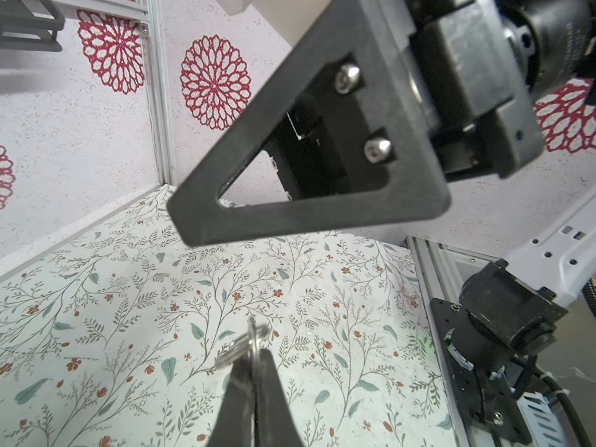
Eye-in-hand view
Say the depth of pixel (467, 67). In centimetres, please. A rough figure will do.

about 8 cm

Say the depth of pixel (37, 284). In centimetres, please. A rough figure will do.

about 36 cm

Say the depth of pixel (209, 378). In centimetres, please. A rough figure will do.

about 32 cm

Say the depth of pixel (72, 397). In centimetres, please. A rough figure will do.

about 26 cm

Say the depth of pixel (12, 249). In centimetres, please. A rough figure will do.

about 40 cm

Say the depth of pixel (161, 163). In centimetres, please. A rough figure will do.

about 73 cm

